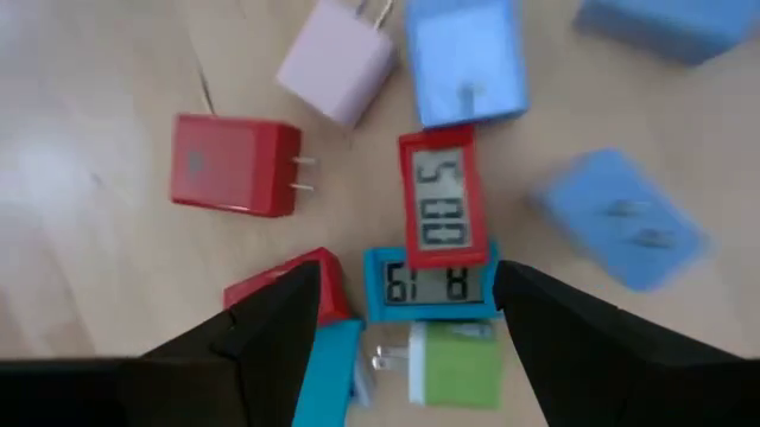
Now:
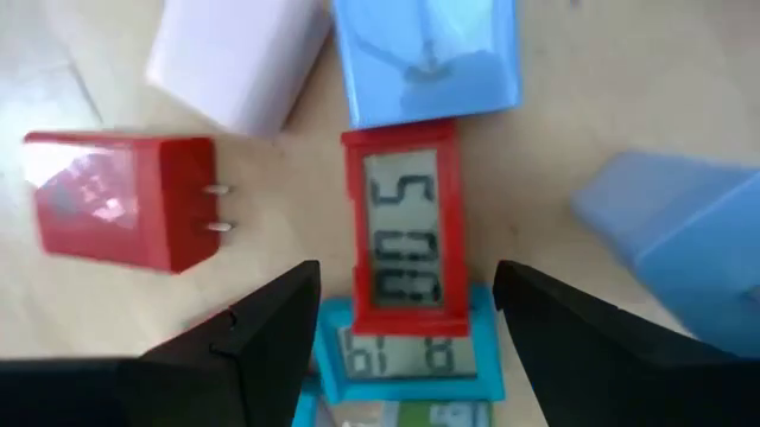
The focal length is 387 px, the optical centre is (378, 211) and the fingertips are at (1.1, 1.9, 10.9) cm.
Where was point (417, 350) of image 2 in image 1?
[440, 282]
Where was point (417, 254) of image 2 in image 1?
[450, 213]
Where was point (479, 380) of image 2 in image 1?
[485, 304]
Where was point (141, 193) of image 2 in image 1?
[258, 158]
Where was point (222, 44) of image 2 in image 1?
[335, 62]
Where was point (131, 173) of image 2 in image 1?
[252, 144]
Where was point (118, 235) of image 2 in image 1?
[231, 187]
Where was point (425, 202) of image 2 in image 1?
[455, 180]
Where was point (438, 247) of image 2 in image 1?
[464, 209]
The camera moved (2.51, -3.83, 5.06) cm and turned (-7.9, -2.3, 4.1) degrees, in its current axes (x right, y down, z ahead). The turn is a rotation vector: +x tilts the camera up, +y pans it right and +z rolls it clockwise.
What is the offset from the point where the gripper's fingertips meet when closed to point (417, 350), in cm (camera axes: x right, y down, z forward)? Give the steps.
Same point in image 1: (440, 282)
Lens distortion: small
Corrected for the turn = (440, 282) rotated by (7.9, 2.3, -4.1) degrees = (458, 223)
Shift in y = 223 - 350 = -127 px
Pixels from centre = 223 - 211 = 12 px
Depth = (focal length * move down - pixels from centre * move ahead) / shift = (387 * (-3.83) - 12 * 5.06) / (-127) = (-1482.21 - 60.72) / (-127) = -1542.93 / (-127) = 12.1 cm
Right of the camera = (x - centre x) * depth / focal length = (417 - 378) * 12.1 / 387 = 1.2 cm
Down from the camera = (y - centre y) * depth / focal length = (350 - 211) * 12.1 / 387 = 4.3 cm
Offset = (right, down, depth) - fingertips = (1.2, 4.3, 12.1) - (1.1, 1.9, 10.9) = (0.1, 2.4, 1.2) cm
Between the fingers? no
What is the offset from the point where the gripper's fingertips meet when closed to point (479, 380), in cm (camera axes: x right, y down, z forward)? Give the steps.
Same point in image 1: (485, 304)
Lens distortion: small
Corrected for the turn = (485, 304) rotated by (7.9, 2.3, -4.1) degrees = (504, 242)
Shift in y = 242 - 380 = -138 px
Pixels from centre = 242 - 211 = 31 px
Depth = (focal length * move down - pixels from centre * move ahead) / shift = (387 * (-3.83) - 31 * 5.06) / (-138) = (-1482.21 - 156.86) / (-138) = -1639.07 / (-138) = 11.9 cm
Right of the camera = (x - centre x) * depth / focal length = (479 - 378) * 11.9 / 387 = 3.1 cm
Down from the camera = (y - centre y) * depth / focal length = (380 - 211) * 11.9 / 387 = 5.2 cm
Offset = (right, down, depth) - fingertips = (3.1, 5.2, 11.9) - (1.1, 1.9, 10.9) = (2.0, 3.3, 1.0) cm
Between the fingers? no
